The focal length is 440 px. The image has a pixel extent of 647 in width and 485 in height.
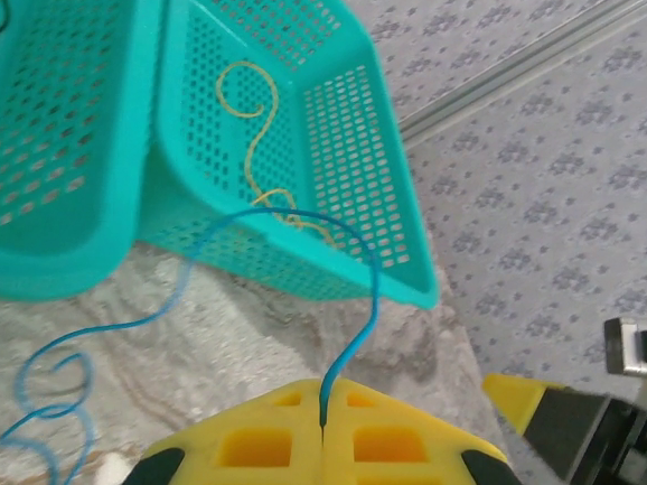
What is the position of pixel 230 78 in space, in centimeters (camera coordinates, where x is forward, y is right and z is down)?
(42.6, -9.1, -16.0)

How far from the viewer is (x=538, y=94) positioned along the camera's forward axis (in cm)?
74.3

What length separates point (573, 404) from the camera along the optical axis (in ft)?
0.89

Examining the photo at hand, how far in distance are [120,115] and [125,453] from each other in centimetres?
16.7

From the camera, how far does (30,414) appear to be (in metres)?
0.19

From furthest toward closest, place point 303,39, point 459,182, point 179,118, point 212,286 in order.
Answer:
point 459,182 → point 303,39 → point 212,286 → point 179,118

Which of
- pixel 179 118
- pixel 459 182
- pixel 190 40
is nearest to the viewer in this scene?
pixel 179 118

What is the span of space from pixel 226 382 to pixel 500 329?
1.900 ft

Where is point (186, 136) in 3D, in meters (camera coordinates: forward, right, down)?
(0.343, -0.108, -0.084)

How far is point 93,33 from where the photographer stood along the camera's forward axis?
0.21 meters

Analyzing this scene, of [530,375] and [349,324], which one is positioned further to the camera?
[530,375]

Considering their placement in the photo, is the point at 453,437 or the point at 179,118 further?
the point at 179,118

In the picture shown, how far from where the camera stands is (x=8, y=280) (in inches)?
4.44

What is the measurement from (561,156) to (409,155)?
271 mm

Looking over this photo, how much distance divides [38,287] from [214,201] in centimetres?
8.3

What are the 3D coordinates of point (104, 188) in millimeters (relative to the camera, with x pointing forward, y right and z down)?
(148, -75, -18)

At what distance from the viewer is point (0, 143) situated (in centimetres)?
20.4

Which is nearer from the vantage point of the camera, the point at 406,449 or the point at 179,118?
the point at 406,449

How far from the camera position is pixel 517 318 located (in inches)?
28.58

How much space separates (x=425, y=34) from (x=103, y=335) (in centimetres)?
59.8

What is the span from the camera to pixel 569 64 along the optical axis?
720mm

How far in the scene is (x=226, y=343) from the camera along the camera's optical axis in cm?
30.2

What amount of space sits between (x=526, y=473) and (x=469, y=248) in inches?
14.32
